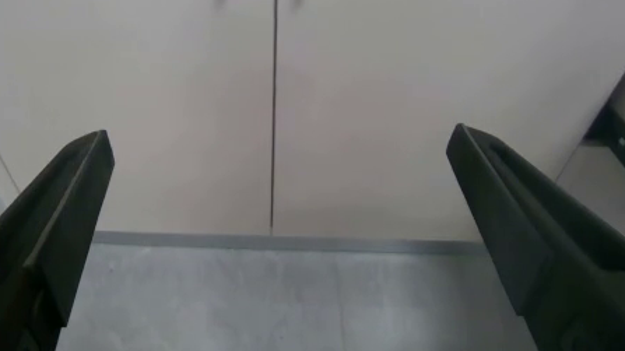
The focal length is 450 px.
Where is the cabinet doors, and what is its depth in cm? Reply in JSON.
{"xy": [432, 32], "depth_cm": 46.6}
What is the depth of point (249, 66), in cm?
51.1
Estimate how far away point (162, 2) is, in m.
0.463
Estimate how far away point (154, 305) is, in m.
0.777
